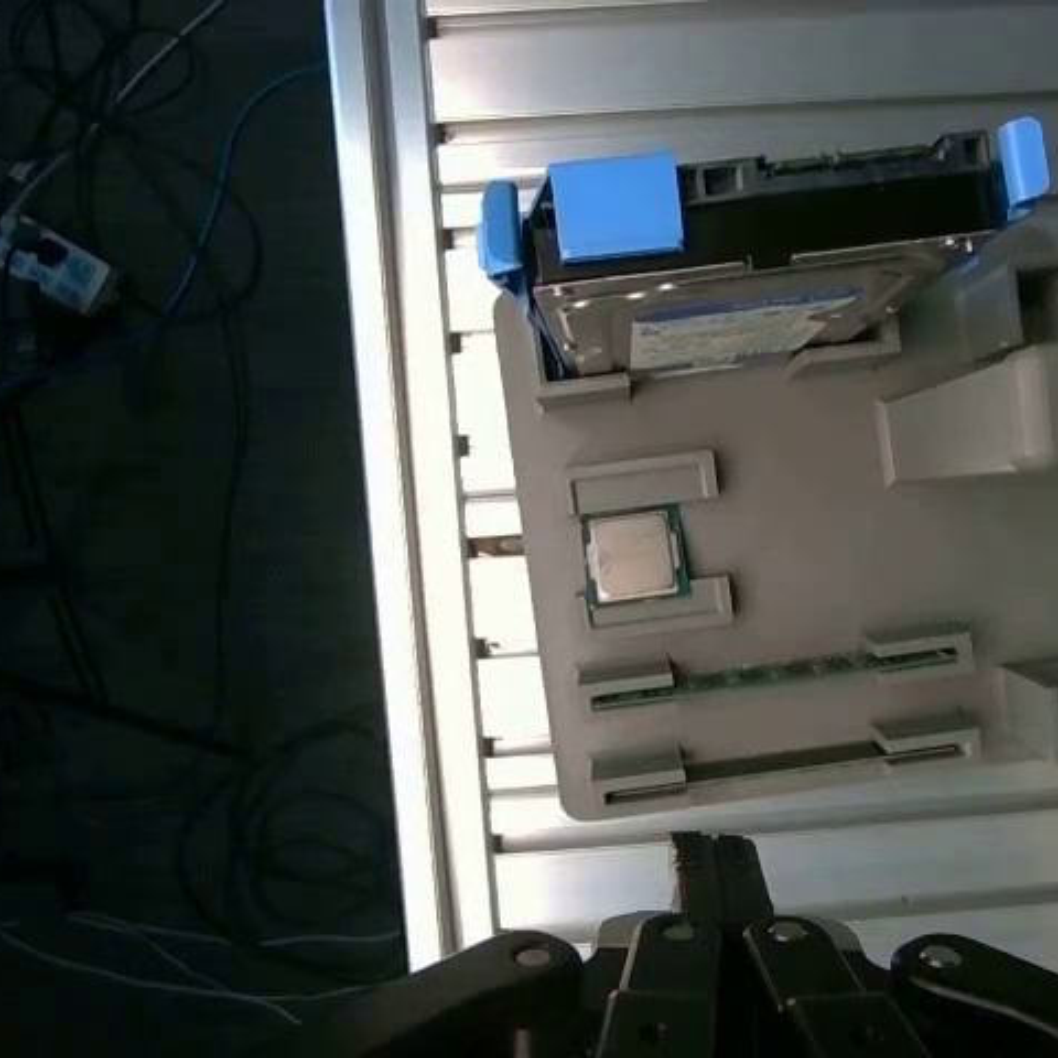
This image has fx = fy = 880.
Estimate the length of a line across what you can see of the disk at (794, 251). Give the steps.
Real span ≈ 10.8 cm
Opposite edges: (493, 279), (996, 233)
Apparent span = √((996 − 493)² + (279 − 233)²) = 505 px
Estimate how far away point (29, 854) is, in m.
1.14
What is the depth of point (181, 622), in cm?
112.5
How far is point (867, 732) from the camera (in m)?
0.34
